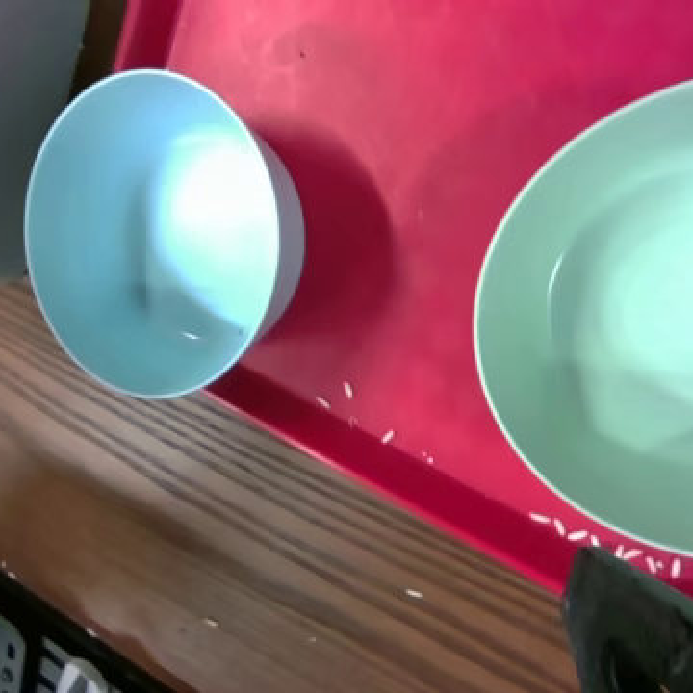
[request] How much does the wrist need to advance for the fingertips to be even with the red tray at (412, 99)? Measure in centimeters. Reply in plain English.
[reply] Depth-wise, along the approach, the red tray at (412, 99) lies in front of the fingers by 16.5cm.
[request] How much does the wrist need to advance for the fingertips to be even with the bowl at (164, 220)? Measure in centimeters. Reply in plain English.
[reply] Depth-wise, along the approach, the bowl at (164, 220) lies in front of the fingers by 20.3cm.
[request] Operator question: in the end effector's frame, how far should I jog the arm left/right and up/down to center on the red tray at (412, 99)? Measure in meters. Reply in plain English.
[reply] To center the red tray at (412, 99) on the tool axis, the gripper moves 0.052m right and 0.059m up.
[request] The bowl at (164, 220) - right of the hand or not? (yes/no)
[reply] No.
